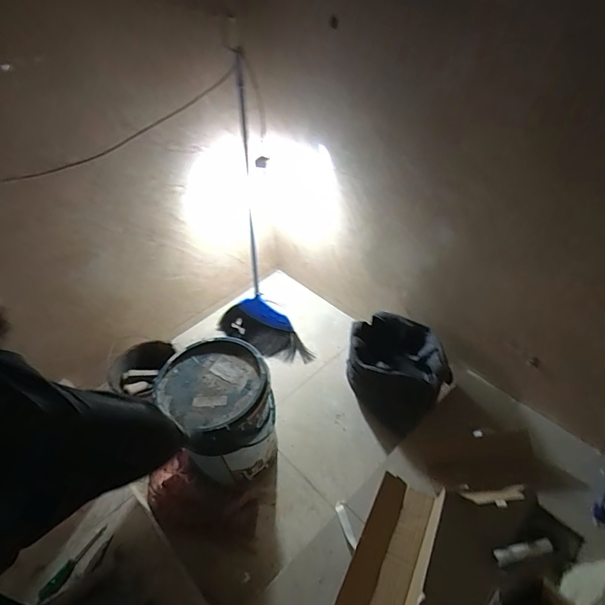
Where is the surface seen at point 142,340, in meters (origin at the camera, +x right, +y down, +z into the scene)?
(-0.582, 0.138, 1.477)

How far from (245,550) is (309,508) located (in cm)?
20.3

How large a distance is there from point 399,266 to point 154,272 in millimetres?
896

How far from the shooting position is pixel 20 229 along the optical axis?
1.151 metres

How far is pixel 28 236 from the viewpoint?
1.175 meters

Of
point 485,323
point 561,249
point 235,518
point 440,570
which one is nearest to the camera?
point 440,570

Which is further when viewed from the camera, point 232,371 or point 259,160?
point 259,160

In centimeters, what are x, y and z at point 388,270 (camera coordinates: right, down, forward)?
(30.5, -11.3, 143.8)

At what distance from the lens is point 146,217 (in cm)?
138.5

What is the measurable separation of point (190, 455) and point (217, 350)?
1.143ft

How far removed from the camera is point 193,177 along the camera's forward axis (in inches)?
55.39

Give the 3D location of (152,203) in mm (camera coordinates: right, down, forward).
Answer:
(-506, -335, 1369)

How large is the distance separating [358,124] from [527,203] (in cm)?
47.1

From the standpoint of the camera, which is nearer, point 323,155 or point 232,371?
point 232,371

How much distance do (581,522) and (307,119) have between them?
132.2 cm

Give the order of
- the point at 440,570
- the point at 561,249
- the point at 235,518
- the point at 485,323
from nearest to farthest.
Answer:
1. the point at 440,570
2. the point at 561,249
3. the point at 235,518
4. the point at 485,323

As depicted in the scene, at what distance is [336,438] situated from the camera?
1329 millimetres

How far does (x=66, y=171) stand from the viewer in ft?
3.678

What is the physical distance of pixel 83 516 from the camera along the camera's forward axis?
3.554ft

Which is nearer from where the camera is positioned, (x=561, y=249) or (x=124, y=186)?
(x=561, y=249)

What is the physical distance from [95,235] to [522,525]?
4.774 ft

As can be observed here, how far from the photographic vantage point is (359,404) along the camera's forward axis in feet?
4.554

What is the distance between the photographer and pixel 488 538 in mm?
961
